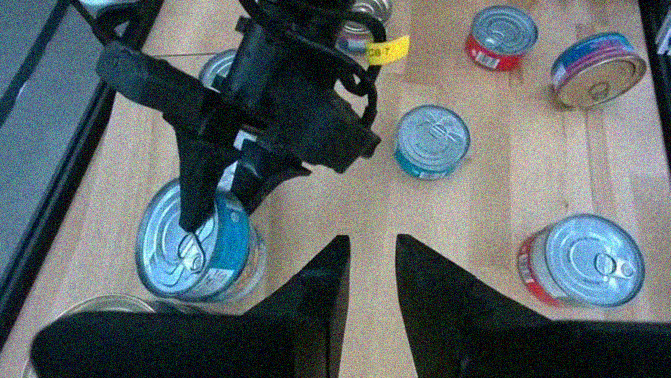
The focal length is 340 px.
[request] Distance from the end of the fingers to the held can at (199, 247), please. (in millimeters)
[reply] 160
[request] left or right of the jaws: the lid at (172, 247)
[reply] left
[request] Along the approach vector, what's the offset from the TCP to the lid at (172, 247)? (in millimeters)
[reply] 110
